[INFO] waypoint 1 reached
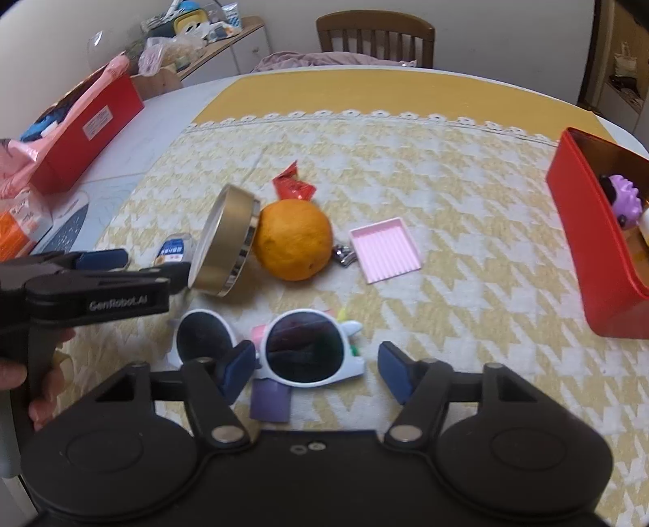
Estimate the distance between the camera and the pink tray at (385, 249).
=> It's 21.6 cm away.
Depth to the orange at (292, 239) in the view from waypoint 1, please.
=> I'd estimate 17.9 cm.
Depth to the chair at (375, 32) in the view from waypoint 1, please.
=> Close to 78.3 cm.
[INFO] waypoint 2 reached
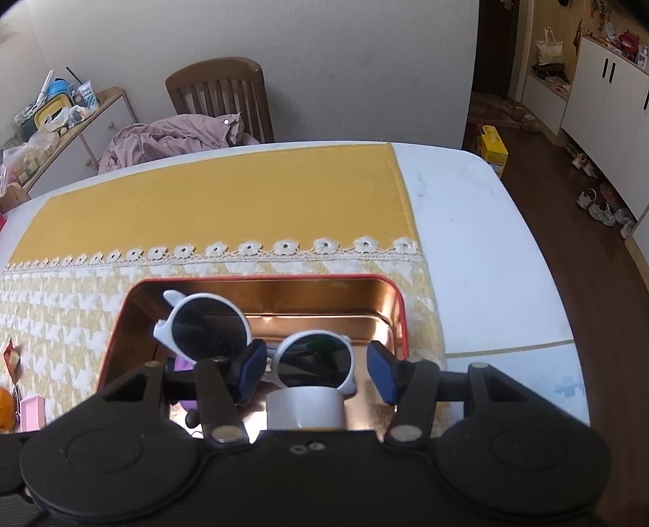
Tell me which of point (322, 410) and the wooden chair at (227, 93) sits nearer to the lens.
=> The closer one is point (322, 410).
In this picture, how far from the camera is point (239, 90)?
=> Close to 81.2 cm.
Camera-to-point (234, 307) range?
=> 13.8 cm from the camera.
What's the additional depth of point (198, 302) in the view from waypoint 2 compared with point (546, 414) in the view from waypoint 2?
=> Point (198, 302) in the view from waypoint 2 is 8.4 cm farther back.
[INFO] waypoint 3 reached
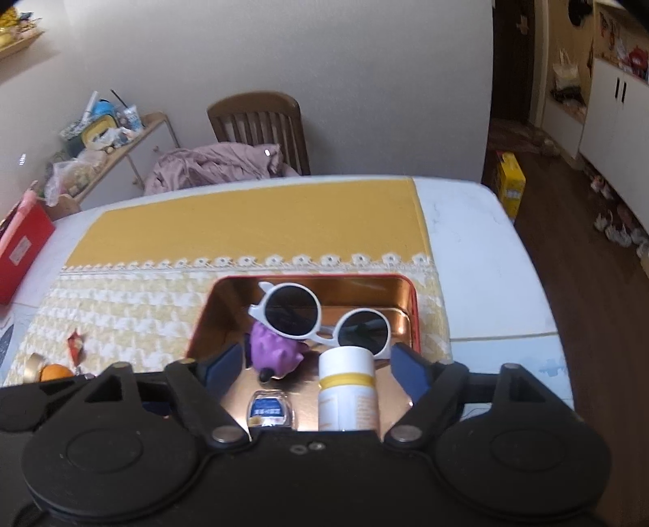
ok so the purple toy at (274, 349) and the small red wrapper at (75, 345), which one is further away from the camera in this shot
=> It would be the small red wrapper.
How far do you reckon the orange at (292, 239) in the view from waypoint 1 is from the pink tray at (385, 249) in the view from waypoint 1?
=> Estimated: 7.4 cm.
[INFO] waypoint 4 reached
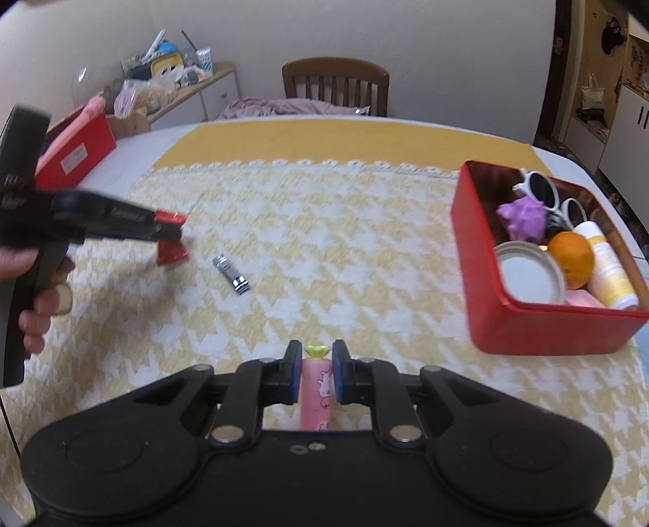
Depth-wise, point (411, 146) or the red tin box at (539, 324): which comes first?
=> The red tin box at (539, 324) sits closer.
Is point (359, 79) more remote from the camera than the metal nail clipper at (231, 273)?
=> yes
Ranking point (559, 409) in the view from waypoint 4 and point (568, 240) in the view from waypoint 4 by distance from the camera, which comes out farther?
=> Point (568, 240) in the view from waypoint 4 is farther.
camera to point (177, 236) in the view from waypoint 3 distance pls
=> About 44.6 cm from the camera.
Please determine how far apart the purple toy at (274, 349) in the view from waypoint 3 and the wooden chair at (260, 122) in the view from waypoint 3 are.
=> Best guess: 102.1 cm.
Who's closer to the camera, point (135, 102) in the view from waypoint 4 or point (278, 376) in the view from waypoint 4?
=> Looks like point (278, 376) in the view from waypoint 4.
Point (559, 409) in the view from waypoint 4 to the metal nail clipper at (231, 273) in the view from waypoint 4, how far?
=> Roughly 30.6 cm.
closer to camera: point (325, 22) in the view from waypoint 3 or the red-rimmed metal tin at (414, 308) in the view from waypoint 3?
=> The nearer one is the red-rimmed metal tin at (414, 308) in the view from waypoint 3.
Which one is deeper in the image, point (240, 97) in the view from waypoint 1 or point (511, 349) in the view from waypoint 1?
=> Probably point (240, 97) in the view from waypoint 1.
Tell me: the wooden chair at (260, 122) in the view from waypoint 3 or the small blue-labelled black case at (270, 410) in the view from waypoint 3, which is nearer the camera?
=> The small blue-labelled black case.
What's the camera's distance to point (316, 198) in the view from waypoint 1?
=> 25.9 cm.
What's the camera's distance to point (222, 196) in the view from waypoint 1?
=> It's about 18.0 cm away.
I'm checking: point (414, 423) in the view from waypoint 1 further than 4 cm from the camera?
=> yes
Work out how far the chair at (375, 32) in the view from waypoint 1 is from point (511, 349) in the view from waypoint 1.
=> Just about 109.8 cm.
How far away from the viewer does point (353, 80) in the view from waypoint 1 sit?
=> Roughly 39.2 cm.
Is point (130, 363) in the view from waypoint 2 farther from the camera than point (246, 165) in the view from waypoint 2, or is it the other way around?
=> Point (246, 165) in the view from waypoint 2 is more distant.
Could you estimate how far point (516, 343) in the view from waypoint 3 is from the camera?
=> Maybe 25.0 cm.
